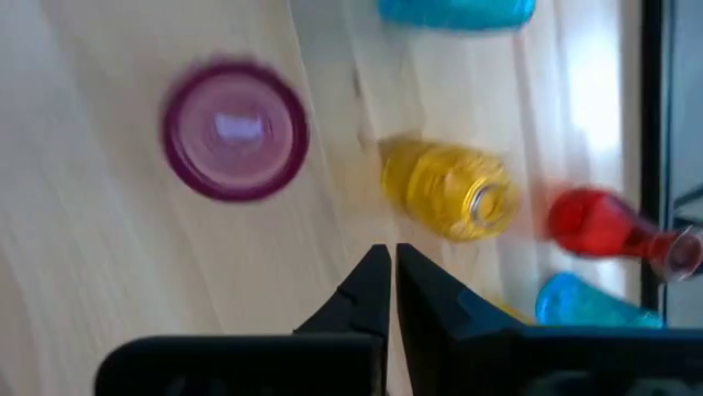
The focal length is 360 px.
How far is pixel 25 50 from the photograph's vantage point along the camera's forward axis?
161 millimetres

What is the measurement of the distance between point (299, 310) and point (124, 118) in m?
0.15

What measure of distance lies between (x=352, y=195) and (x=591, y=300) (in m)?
0.25

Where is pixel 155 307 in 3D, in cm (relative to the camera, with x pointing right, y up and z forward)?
(-11.8, -6.3, 20.5)

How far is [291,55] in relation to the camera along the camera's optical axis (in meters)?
0.20

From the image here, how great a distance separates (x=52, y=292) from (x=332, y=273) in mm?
153

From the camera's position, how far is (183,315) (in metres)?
0.21

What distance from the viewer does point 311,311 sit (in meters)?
0.24

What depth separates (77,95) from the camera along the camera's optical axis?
17.1 centimetres

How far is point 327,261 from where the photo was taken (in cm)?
23.3

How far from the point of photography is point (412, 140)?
0.28 m

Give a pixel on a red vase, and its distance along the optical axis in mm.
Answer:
[610, 224], 301 mm

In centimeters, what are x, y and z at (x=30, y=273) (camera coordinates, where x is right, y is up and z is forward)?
(-16.9, -3.8, 18.1)

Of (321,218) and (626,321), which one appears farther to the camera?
(626,321)

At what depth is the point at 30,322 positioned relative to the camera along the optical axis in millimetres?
186

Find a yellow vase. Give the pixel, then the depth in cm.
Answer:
(450, 189), 20.6 cm

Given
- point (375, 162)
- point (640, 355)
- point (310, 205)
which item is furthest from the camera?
point (375, 162)

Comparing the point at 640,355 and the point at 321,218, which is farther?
the point at 321,218

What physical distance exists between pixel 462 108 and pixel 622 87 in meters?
0.18
